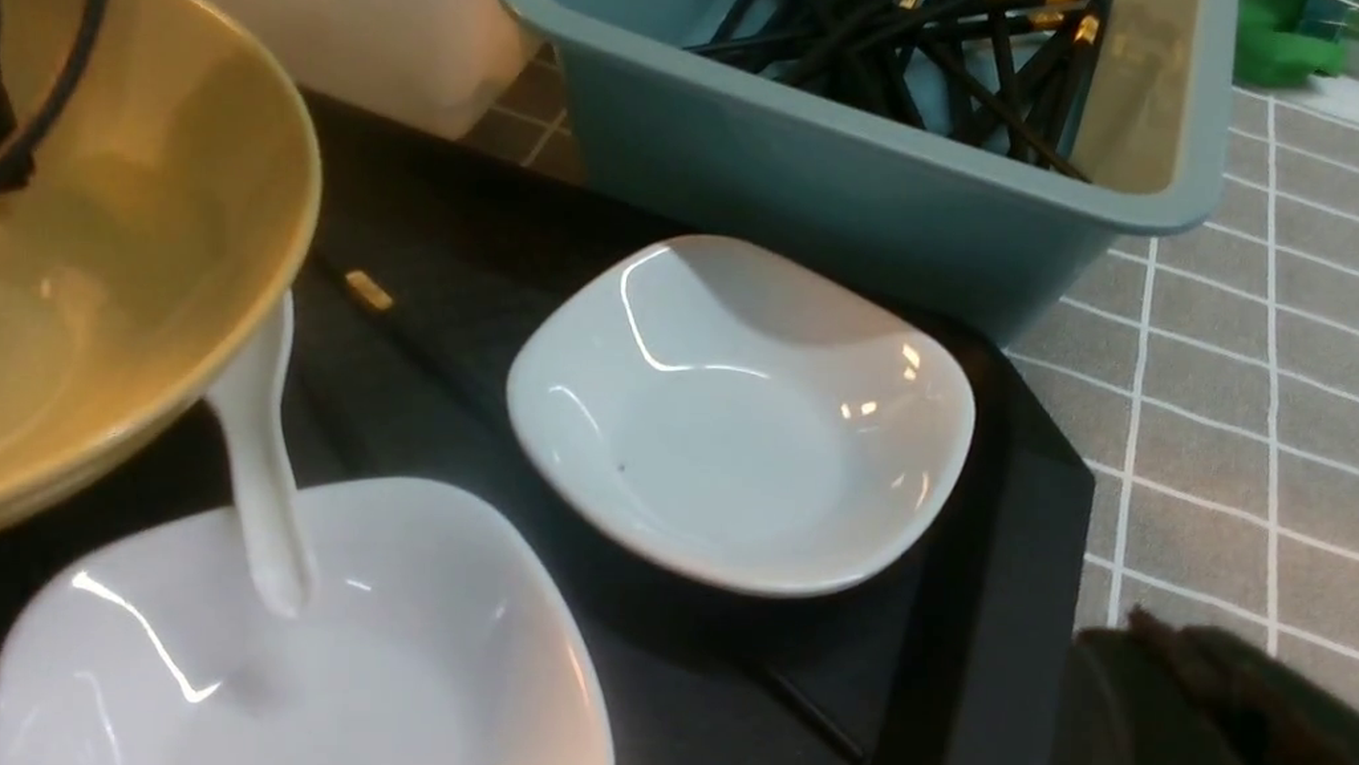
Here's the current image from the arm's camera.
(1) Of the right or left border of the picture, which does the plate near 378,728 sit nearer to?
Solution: left
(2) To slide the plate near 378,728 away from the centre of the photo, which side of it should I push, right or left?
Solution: right
